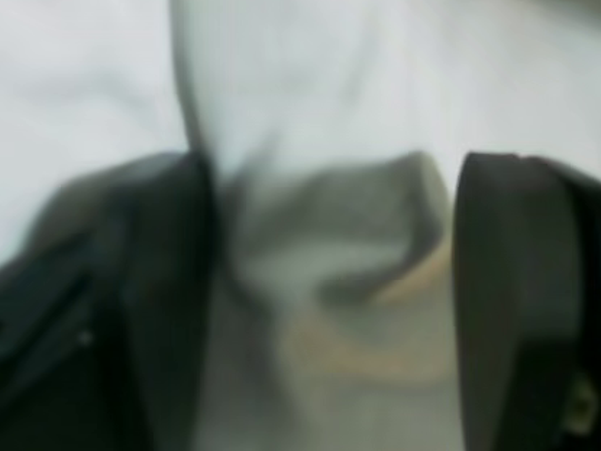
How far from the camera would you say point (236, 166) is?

~11.9 cm

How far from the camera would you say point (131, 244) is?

~9.0 cm

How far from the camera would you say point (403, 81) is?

~12.5 cm

